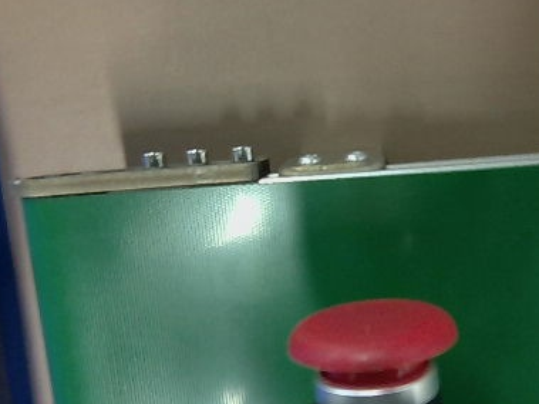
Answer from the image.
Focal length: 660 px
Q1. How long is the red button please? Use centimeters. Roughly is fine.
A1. 4

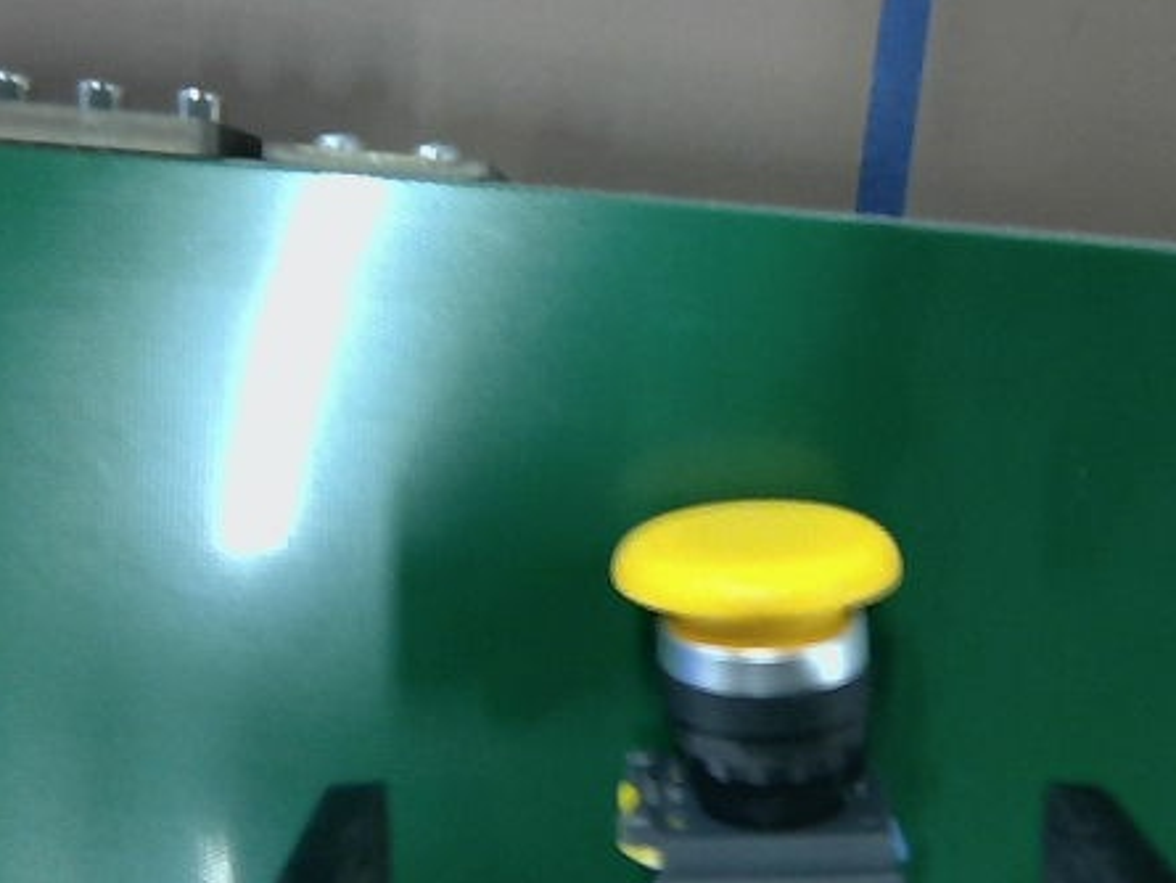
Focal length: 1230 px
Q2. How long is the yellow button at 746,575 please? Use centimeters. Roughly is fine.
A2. 4

